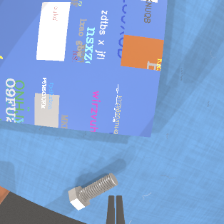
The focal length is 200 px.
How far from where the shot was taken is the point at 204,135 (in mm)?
132

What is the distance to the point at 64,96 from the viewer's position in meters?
0.110

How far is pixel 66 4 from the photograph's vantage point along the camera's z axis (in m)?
0.098

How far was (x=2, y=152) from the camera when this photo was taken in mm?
137

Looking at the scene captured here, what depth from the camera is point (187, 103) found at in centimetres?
12.7

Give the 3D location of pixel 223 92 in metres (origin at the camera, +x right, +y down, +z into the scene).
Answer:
(0.077, -0.014, 0.124)

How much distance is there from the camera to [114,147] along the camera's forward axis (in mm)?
134

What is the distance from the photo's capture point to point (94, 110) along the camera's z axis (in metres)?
0.111

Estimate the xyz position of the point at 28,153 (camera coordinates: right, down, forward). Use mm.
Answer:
(-61, 30, 137)

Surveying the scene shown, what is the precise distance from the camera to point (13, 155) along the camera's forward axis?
138 mm

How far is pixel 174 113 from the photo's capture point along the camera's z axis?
0.128m

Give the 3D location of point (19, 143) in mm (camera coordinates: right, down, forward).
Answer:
(-68, 23, 135)
